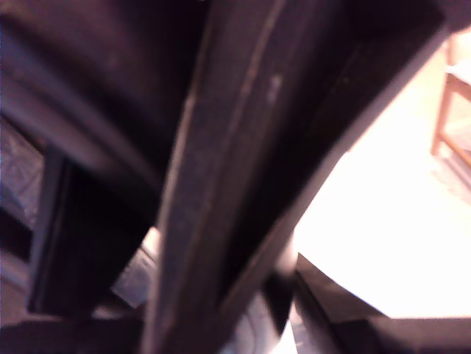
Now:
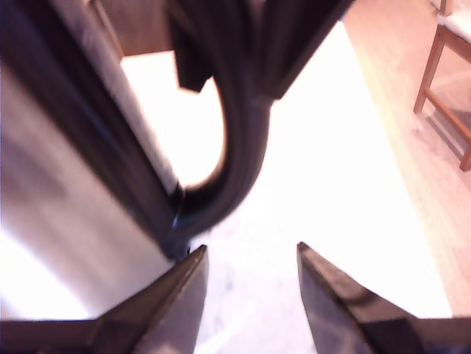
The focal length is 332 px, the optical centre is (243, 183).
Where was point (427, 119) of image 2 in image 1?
[444, 160]
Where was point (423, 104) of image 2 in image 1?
[440, 147]
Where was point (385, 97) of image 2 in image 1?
[402, 141]
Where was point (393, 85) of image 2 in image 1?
[409, 130]
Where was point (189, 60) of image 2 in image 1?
moved
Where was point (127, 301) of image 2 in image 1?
on the gripper
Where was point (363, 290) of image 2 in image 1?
on the gripper
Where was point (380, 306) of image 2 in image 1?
on the gripper
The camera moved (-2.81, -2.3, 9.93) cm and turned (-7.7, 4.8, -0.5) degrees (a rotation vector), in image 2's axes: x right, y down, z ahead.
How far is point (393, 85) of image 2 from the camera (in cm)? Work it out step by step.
In image 1: (409, 130)
Lens distortion: small
Corrected for the turn = (409, 130) rotated by (7.7, -4.8, 0.5) degrees = (381, 87)
Shift in x = 381 - 393 = -12 px
Pixels from centre = 381 - 243 = 138 px
Depth = (focal length · move right - pixels from centre · move ahead) / shift = (332 · (-2.81) - 138 · 9.93) / (-12) = (-932.92 - 1370.34) / (-12) = -2303.26 / (-12) = 191.9 cm
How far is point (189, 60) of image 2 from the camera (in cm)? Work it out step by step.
In image 1: it moved, so can't triangulate
Depth by eye ≈ 11.8 cm
